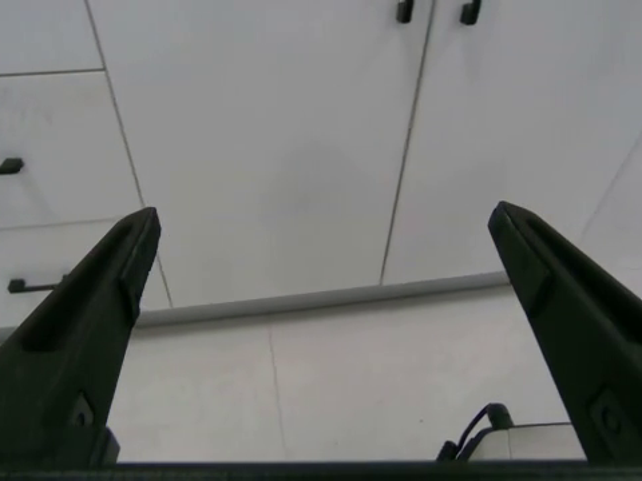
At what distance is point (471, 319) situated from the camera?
91.5 cm

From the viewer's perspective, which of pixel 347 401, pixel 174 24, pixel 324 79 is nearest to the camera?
pixel 174 24

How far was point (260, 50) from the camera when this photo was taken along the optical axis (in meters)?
0.520

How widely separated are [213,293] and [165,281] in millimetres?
86

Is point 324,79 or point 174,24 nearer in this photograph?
point 174,24

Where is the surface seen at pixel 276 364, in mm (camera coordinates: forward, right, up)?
(813, -85, -235)

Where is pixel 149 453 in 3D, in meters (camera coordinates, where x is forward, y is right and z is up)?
(0.683, -0.279, -0.347)

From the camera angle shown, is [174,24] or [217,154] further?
[217,154]

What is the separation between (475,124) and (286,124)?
0.280m

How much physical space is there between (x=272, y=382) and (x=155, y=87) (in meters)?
0.532

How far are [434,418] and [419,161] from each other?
44.3 cm

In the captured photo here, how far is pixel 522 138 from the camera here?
68.8cm

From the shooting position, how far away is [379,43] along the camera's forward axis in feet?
1.790

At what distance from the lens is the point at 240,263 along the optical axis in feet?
2.394

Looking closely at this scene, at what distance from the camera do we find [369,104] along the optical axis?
595 millimetres

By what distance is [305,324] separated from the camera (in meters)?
0.881

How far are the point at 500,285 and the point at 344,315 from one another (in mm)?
365

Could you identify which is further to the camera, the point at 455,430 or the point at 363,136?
the point at 455,430

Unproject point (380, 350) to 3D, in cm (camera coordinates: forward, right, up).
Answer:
(84.8, 11.5, -21.6)

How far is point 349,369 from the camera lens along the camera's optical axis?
2.675ft

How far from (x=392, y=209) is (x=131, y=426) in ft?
1.870

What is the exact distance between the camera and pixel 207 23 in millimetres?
490

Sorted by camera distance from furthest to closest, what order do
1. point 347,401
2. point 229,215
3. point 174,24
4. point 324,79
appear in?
point 347,401, point 229,215, point 324,79, point 174,24
